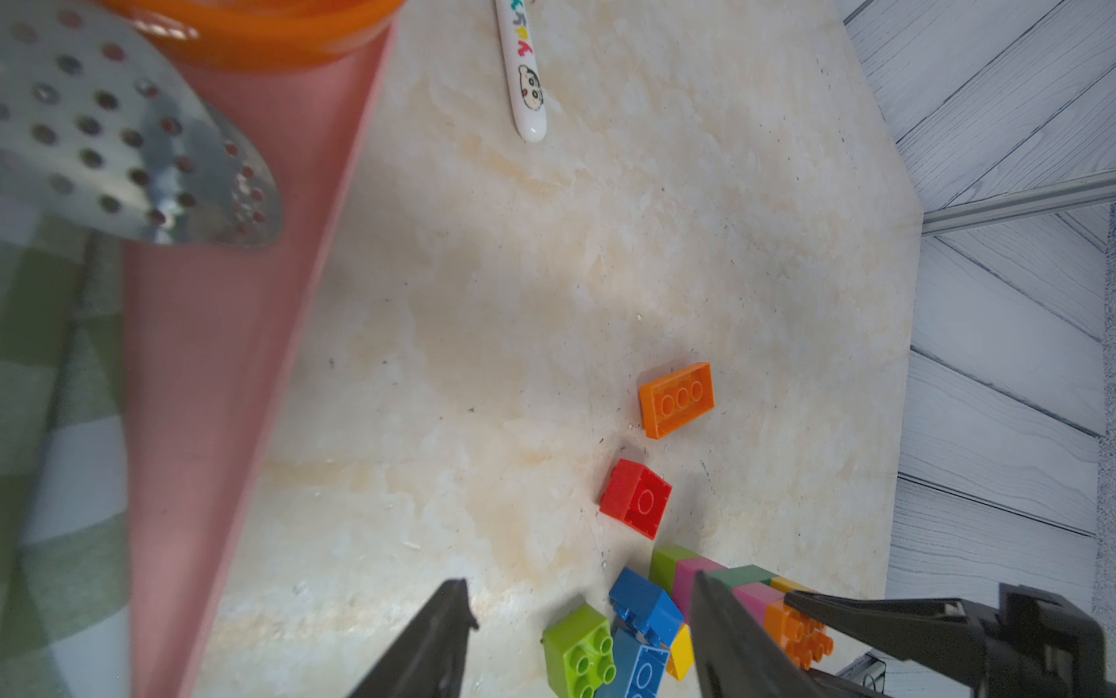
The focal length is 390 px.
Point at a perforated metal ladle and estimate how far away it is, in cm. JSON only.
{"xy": [122, 153], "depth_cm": 7.1}
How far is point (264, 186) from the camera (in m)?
0.12
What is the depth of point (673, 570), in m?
0.25
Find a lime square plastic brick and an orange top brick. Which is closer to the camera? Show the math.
Lime square plastic brick: pixel (579, 641), depth ≈ 19.9 cm
Orange top brick: pixel (676, 398), depth ≈ 25.0 cm
Compare the depths: 19.9 < 25.0
Closer: lime square plastic brick
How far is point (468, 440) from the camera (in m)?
0.18
